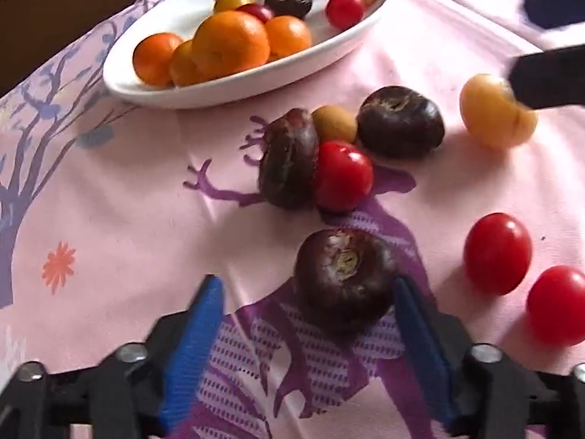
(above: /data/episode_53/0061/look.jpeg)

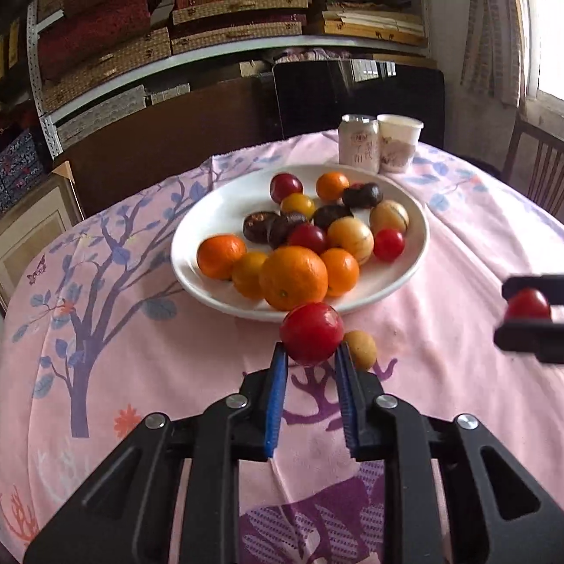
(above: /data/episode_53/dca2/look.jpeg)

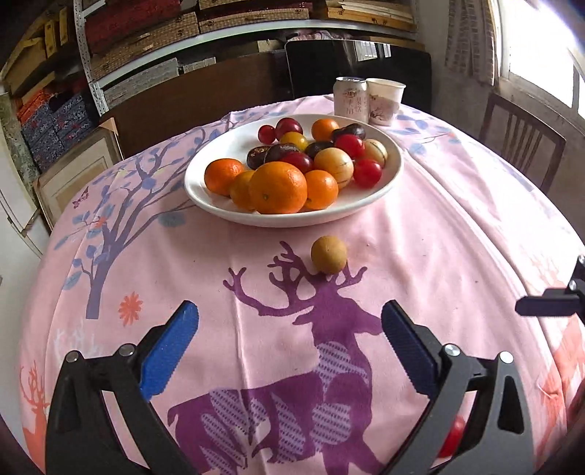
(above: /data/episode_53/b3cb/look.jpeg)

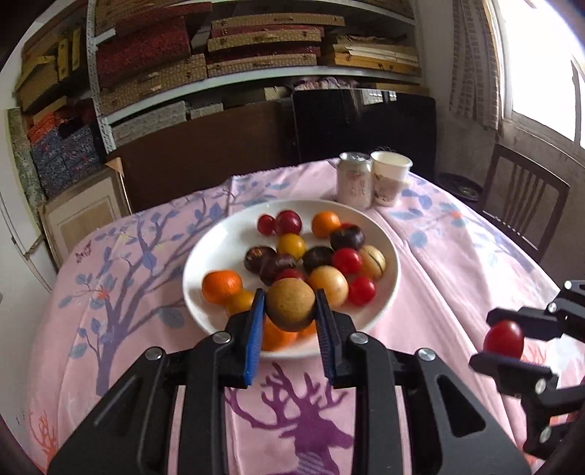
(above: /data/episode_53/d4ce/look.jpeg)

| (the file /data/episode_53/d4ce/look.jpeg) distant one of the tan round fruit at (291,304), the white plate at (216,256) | white plate |
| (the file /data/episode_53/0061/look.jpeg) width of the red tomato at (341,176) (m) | 0.026 |
